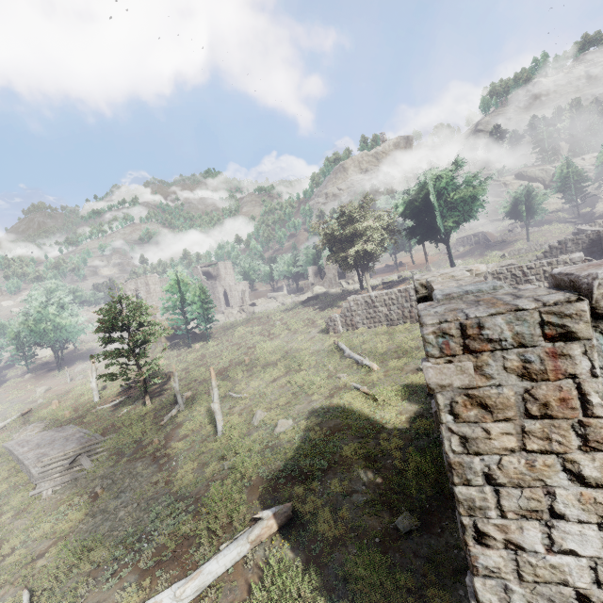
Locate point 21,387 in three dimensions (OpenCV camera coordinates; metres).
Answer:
(-44.31, 13.63, 47.66)

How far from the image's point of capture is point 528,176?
75.3 m

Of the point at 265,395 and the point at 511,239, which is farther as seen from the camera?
the point at 511,239

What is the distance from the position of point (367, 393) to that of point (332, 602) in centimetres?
878

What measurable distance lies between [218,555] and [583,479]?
29.1 feet

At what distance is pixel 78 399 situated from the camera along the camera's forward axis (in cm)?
3256

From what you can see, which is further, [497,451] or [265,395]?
[265,395]

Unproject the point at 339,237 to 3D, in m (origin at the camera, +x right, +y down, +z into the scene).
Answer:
(4.08, -6.80, 32.22)

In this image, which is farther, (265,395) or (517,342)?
(265,395)

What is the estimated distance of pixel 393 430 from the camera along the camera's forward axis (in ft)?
37.6

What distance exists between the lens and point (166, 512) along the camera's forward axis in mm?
11094

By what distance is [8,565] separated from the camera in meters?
11.7

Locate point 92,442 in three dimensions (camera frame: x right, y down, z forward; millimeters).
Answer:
(-14287, 9643, 20641)

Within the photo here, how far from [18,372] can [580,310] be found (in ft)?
278

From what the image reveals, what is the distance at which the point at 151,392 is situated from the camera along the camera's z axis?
2794cm

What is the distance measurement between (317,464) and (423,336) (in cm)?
951

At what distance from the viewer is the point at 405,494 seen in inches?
350

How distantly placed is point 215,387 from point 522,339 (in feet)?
52.0

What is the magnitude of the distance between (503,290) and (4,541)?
21449mm

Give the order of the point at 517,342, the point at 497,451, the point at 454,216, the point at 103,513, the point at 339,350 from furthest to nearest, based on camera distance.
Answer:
the point at 454,216 → the point at 339,350 → the point at 103,513 → the point at 497,451 → the point at 517,342

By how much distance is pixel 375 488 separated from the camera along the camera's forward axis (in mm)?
9328

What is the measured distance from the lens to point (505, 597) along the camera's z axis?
301 centimetres

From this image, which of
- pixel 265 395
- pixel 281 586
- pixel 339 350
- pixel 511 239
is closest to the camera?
pixel 281 586
